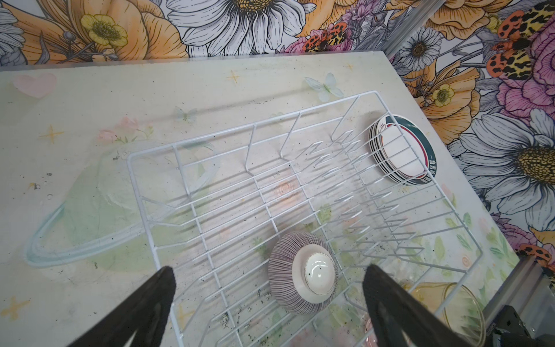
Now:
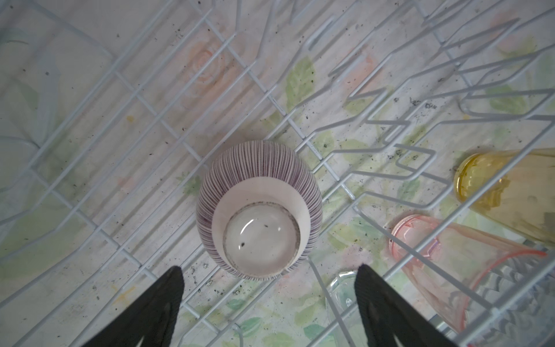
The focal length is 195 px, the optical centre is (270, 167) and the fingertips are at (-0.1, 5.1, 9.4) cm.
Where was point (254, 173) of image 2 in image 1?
[316, 243]
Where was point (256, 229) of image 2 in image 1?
[317, 267]
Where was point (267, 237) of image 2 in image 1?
[320, 274]
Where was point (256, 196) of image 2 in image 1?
[319, 251]
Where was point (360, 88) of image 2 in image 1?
[351, 226]
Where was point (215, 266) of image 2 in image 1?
[259, 309]
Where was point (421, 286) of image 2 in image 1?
out of view
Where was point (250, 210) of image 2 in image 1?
[318, 255]
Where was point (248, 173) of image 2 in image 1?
[313, 242]
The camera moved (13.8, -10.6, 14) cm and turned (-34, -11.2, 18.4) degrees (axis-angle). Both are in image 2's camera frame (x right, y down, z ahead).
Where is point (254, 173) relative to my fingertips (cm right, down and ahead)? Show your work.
Same point in image 1: (316, 243)
Lens distortion: small
Corrected for the turn = (316, 243) rotated by (34, 11.2, -18.4) degrees = (361, 100)
Shift in x = 361 - 254 = 107 px
Pixels from centre = 361 - 270 = 91 px
Depth = (focal length * move right - pixels from centre * move ahead) / shift = (195 * 13.8 - 91 * 14) / 107 = (2691 - 1274) / 107 = 1417 / 107 = 13.2 cm
Right of the camera = (x - centre x) * depth / focal length = (254 - 270) * 13.2 / 195 = -1.1 cm
Down from the camera = (y - centre y) * depth / focal length = (173 - 167) * 13.2 / 195 = 0.4 cm
Offset = (right, down, depth) - fingertips = (-1.1, 0.4, 13.2) - (-0.1, 5.1, 9.4) = (-1.0, -4.7, 3.8) cm
Between the fingers? no
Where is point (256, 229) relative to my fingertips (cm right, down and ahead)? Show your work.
Same point in image 1: (317, 267)
Lens distortion: small
Corrected for the turn = (317, 267) rotated by (34, 11.2, -18.4) degrees = (365, 122)
Shift in x = 365 - 256 = 109 px
Pixels from centre = 365 - 270 = 95 px
Depth = (focal length * move right - pixels from centre * move ahead) / shift = (195 * 13.8 - 95 * 14) / 109 = (2691 - 1330) / 109 = 1361 / 109 = 12.5 cm
Right of the camera: about -0.9 cm
Down from the camera: about 3.7 cm
Offset = (right, down, depth) - fingertips = (-0.9, 3.7, 12.5) - (-0.1, 5.1, 9.4) = (-0.8, -1.4, 3.1) cm
Between the fingers? no
